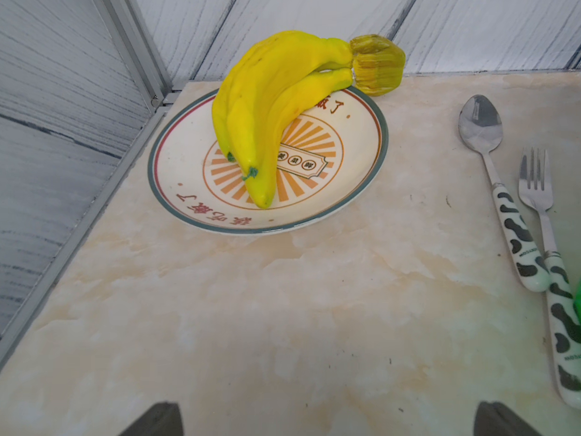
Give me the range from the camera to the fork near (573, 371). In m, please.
0.157 m

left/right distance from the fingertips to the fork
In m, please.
0.127 m right

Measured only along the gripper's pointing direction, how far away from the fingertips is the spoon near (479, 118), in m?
0.217 m

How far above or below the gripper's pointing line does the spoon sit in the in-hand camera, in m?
0.050 m up

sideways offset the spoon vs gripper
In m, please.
0.138 m right

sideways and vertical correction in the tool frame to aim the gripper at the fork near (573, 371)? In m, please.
0.127 m right, 0.040 m down

